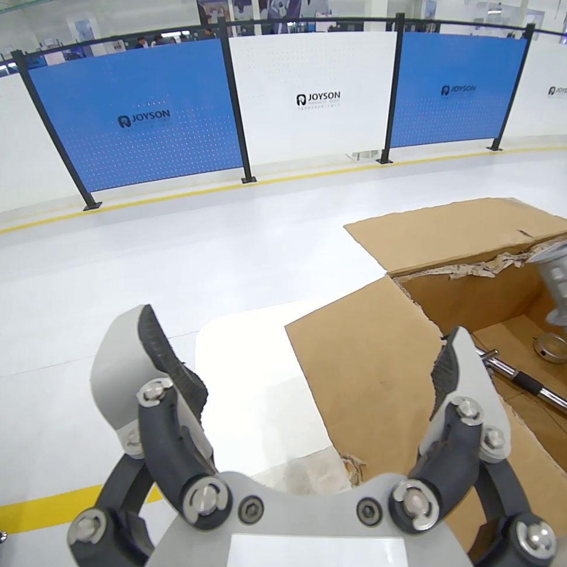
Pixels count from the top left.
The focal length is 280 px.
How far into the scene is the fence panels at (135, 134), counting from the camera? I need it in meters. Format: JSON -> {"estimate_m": 2.181}
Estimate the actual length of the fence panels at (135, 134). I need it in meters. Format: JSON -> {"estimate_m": 1.391}
